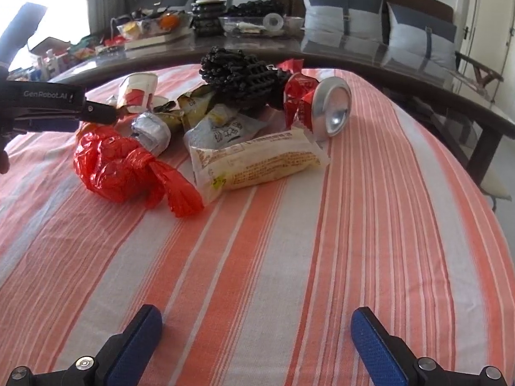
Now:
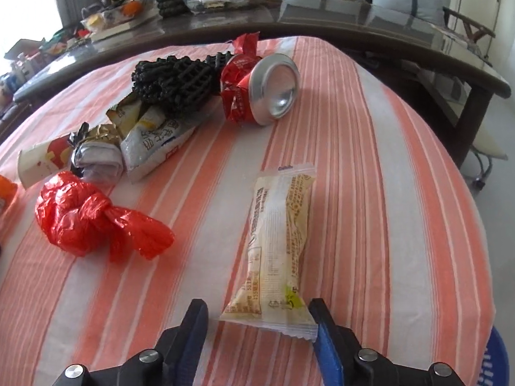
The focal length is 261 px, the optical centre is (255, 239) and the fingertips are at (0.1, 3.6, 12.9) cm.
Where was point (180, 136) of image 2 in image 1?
[244, 137]
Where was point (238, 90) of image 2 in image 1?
[301, 103]
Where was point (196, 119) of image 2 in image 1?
[255, 125]
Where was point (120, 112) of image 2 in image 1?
[191, 101]
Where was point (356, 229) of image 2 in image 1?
[415, 233]
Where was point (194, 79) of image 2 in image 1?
[260, 75]
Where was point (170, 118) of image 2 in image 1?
[235, 117]
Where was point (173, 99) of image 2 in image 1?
[238, 84]
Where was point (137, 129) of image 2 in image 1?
[208, 120]
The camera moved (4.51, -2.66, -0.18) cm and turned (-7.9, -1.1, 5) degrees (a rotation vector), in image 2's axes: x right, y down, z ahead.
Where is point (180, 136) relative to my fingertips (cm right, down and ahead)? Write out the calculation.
In image 1: (244, 137)
Lens distortion: too large to triangulate
Estimated depth: about 18.4 cm
Right of the camera: about -5.7 cm
Down from the camera: about -7.9 cm
From the fingertips = (right, down, depth) - fingertips = (-5.7, -7.9, 18.4) - (0.1, 3.6, 12.9) = (-5.8, -11.5, 5.5) cm
Would closing now pinch that exact spot? no
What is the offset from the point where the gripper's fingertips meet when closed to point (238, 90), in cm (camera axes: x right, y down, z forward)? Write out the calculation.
In image 1: (301, 103)
Lens distortion: too large to triangulate
Estimated depth: about 16.6 cm
Right of the camera: about -1.2 cm
Down from the camera: about -10.8 cm
From the fingertips = (right, down, depth) - fingertips = (-1.2, -10.8, 16.6) - (0.1, 3.6, 12.9) = (-1.3, -14.4, 3.7) cm
Would closing now pinch that exact spot? no
